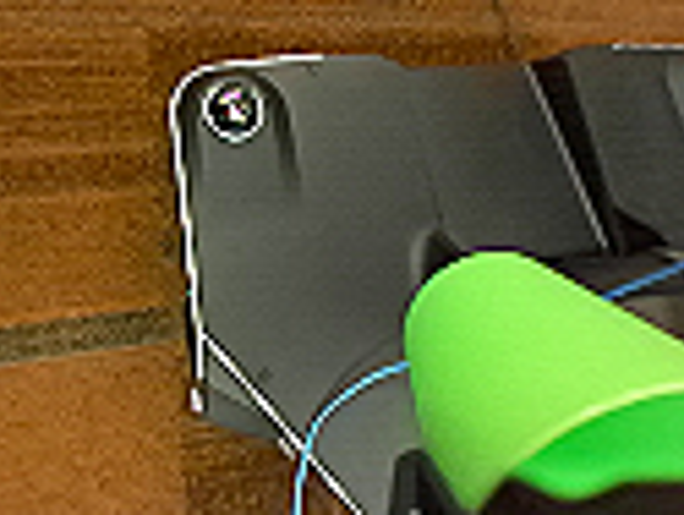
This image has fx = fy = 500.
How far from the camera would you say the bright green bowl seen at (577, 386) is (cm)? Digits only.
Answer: 9.9
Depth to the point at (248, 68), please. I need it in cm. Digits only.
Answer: 46.9
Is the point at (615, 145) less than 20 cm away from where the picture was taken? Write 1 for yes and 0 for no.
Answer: 0
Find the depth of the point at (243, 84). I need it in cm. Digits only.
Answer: 45.6
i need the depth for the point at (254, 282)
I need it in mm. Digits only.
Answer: 421
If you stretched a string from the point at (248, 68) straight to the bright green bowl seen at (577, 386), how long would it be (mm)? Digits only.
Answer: 443
